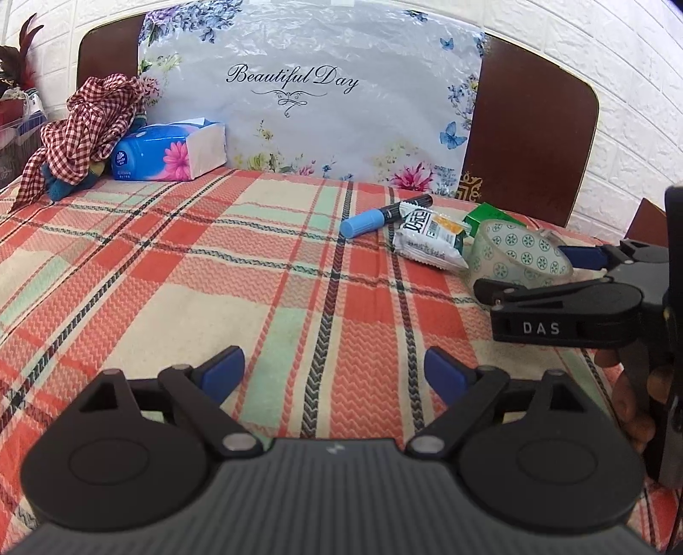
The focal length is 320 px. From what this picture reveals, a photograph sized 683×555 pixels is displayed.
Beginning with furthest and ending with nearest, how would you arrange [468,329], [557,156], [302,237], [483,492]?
[557,156] > [302,237] > [468,329] > [483,492]

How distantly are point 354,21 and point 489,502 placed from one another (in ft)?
1.413

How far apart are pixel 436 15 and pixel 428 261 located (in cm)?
32.3

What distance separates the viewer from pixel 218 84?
1.133ft

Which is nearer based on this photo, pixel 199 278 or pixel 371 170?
pixel 199 278

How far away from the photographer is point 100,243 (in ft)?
0.687

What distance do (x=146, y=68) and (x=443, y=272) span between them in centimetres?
47.1

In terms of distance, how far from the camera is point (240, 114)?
1.207 feet

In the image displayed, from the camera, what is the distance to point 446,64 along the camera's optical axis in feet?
1.020

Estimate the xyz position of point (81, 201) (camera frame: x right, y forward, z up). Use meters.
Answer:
(-0.283, 0.269, 0.084)

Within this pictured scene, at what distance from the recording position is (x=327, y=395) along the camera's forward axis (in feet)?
0.457

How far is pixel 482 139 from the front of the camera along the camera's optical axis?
358mm

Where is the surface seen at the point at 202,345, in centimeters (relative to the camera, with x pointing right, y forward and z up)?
(-6.7, 15.2, -3.6)

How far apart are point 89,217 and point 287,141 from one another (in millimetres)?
258

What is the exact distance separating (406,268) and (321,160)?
0.749 feet

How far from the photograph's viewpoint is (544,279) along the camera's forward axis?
0.596 feet

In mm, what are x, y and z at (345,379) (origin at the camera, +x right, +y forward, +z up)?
(7, 148, -50)

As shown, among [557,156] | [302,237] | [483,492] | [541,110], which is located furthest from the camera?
[557,156]

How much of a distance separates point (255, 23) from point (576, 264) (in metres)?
0.440

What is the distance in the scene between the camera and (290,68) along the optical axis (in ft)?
1.090

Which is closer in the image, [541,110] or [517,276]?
[517,276]

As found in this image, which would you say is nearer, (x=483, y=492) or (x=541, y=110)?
(x=483, y=492)

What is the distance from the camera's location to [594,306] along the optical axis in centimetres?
11.4
